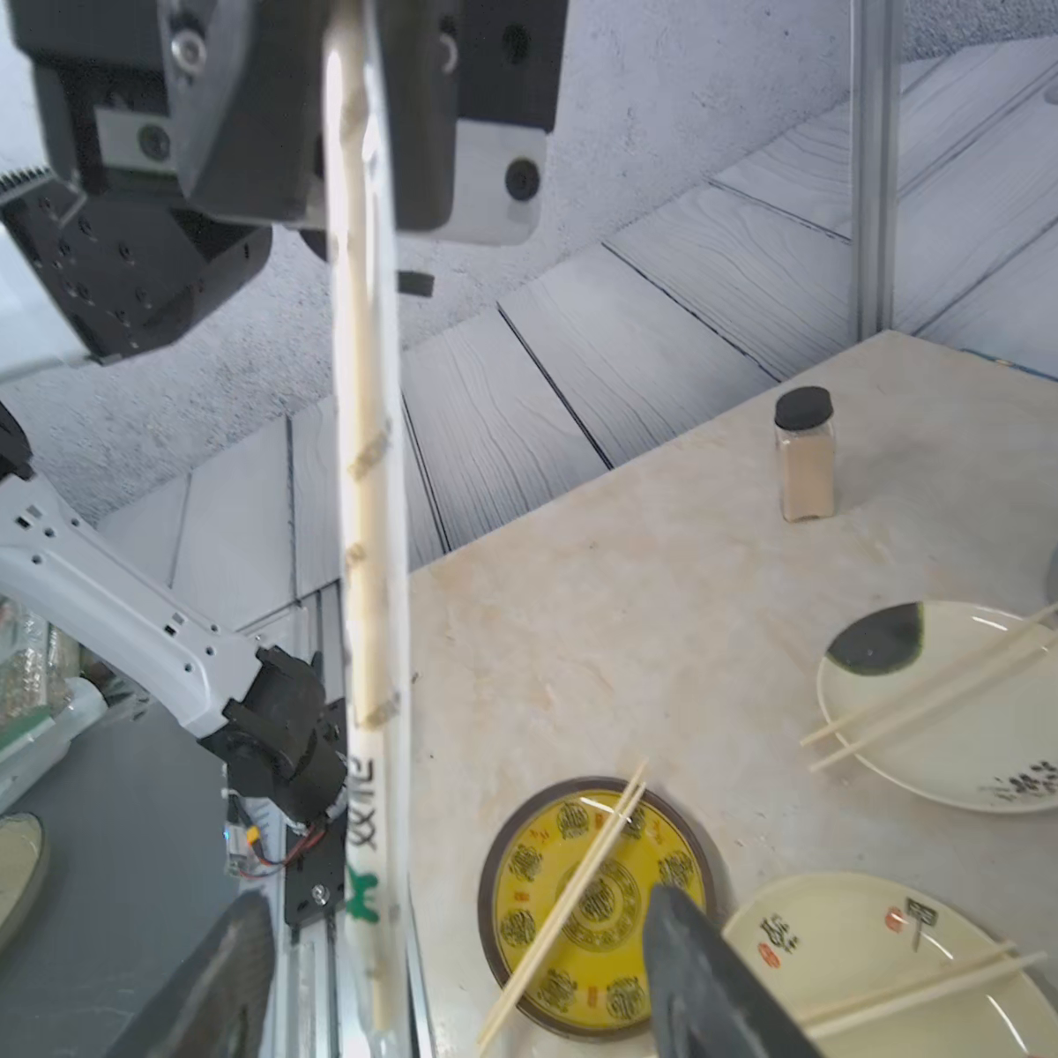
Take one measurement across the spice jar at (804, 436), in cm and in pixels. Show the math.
Real size ≈ 11.1 cm
Endpoints: (802, 386), (809, 519)
Apparent size = √((809 − 802)² + (519 − 386)²) = 133 px
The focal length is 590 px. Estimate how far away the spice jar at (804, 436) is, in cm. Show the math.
Distance from the camera = focal length × real size ÷ apparent size = 590 × 11.1 ÷ 133 = 49.2 cm
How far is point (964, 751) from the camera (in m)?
0.360
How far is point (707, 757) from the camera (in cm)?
42.2
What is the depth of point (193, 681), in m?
0.401
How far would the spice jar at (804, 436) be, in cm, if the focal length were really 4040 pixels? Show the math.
Distance from the camera = focal length × real size ÷ apparent size = 4040 × 11.1 ÷ 133 = 337.2 cm
